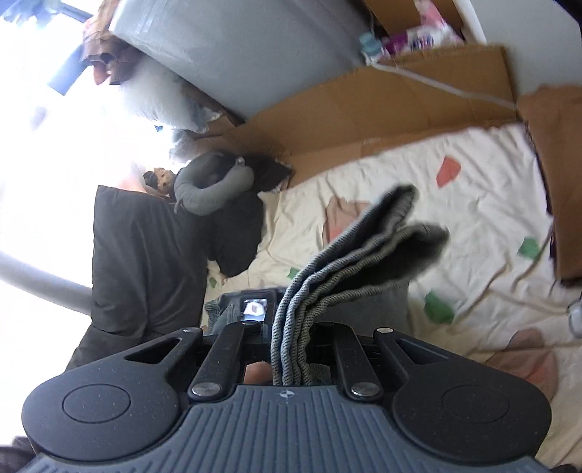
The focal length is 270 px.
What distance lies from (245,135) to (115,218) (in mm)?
531

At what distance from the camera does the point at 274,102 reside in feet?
2.353

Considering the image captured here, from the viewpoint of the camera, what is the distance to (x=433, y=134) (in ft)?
1.815

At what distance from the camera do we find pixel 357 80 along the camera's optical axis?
0.521m

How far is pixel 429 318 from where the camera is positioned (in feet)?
1.438

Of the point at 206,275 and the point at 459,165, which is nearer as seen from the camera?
the point at 459,165

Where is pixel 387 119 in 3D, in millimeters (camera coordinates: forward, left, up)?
(602, -252, 327)

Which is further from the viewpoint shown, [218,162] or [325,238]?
[218,162]

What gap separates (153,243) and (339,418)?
93.3cm

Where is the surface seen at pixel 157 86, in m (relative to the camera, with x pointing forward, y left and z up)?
(0.667, 0.404, 0.508)

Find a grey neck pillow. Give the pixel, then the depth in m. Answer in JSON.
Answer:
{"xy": [215, 185], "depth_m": 0.844}

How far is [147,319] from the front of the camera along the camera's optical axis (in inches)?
32.85

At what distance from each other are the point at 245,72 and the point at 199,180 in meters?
0.431

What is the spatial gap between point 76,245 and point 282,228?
2.463ft

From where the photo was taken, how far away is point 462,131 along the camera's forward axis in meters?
0.489

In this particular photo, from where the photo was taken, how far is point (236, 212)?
822mm

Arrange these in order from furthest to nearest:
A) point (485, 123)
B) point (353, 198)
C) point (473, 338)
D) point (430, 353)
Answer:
point (353, 198) > point (485, 123) > point (473, 338) > point (430, 353)

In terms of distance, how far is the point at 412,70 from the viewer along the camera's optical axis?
1.358 feet
